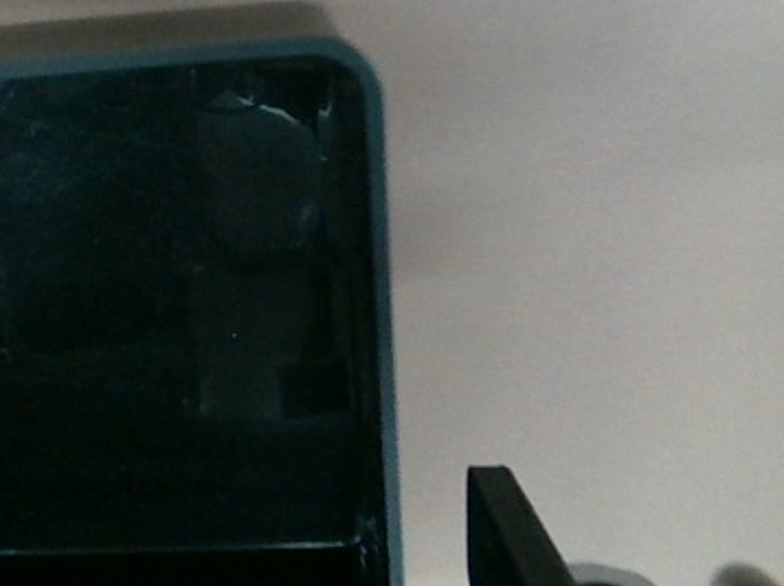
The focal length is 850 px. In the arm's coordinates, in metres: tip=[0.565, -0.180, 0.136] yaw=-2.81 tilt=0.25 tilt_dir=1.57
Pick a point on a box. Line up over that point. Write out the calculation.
Box: pixel (60, 262)
Where the gripper would land: (271, 202)
Gap right in the picture: about -0.077 m
Gap up in the picture: about -0.025 m
Picture right, in the arm's axes = (cos(yaw), sin(yaw)) = (cos(-2.81), sin(-2.81)) = (-0.946, -0.326)
Picture up, in the arm's axes = (-sin(yaw), cos(yaw)) = (0.326, -0.946)
Move = gap right * picture right + gap up * picture up = -0.077 * (-0.946, -0.326) + (-0.025) * (0.326, -0.946) = (0.065, 0.049) m
New position = tip + move = (0.565, -0.180) + (0.065, 0.049) = (0.630, -0.131) m
Length of the move = sqrt(0.065^2 + 0.049^2) = 0.081 m
Already lined up (within 0.02 m)? 0.081 >= 0.02, so no
